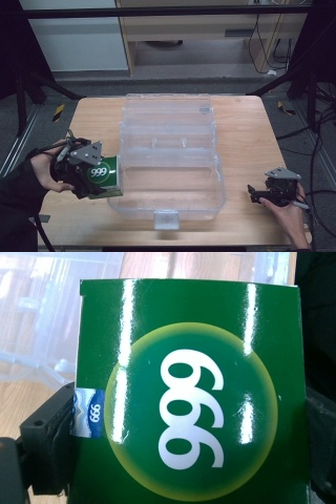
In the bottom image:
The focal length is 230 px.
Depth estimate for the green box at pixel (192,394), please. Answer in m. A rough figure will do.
0.07 m
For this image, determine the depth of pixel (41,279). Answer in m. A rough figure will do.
0.32 m
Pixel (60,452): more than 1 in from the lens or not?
yep
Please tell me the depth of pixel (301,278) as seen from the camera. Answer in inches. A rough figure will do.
13 in
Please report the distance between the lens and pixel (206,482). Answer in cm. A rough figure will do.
7 cm
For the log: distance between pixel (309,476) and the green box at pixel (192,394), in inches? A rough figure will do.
2 in
